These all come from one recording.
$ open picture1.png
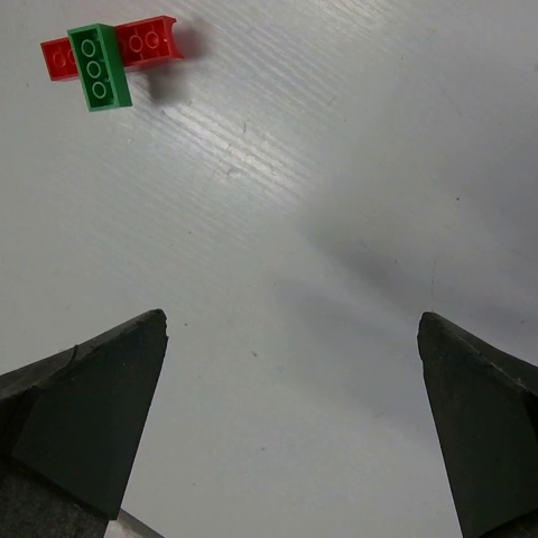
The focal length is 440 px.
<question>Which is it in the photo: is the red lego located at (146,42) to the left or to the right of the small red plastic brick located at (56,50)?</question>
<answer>right</answer>
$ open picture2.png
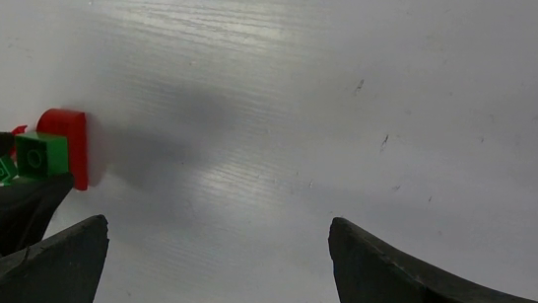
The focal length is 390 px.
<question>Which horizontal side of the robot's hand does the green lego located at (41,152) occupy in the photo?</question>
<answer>left</answer>
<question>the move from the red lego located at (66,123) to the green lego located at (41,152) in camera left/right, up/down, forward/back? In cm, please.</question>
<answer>left: 1.3 centimeters / down: 2.3 centimeters / back: 1.2 centimeters</answer>
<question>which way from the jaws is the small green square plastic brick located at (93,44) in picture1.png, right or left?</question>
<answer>left</answer>
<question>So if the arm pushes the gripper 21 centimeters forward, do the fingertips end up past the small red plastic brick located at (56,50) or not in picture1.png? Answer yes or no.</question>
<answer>yes</answer>
